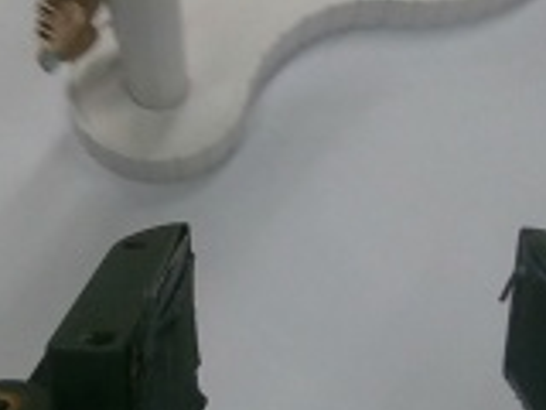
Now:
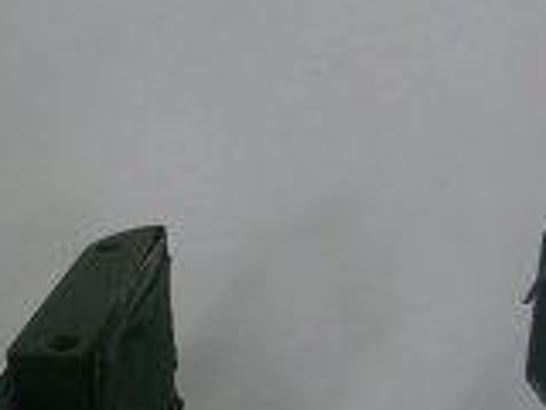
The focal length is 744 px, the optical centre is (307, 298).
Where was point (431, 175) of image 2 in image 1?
out of view
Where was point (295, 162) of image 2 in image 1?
out of view
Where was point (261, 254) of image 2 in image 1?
out of view
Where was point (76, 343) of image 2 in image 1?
on the gripper
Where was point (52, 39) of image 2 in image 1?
out of view
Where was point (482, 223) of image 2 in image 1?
out of view
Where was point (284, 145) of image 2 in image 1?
out of view
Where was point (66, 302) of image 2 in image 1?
on the gripper
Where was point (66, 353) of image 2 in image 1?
on the gripper
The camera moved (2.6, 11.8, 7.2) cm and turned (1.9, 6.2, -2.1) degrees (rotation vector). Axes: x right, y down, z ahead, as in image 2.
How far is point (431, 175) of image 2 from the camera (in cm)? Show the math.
Match in image 1: out of view, so can't triangulate
Estimated depth ≈ 15.6 cm
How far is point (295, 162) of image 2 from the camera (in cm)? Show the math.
Match in image 1: out of view, so can't triangulate
Estimated depth ≈ 15.0 cm
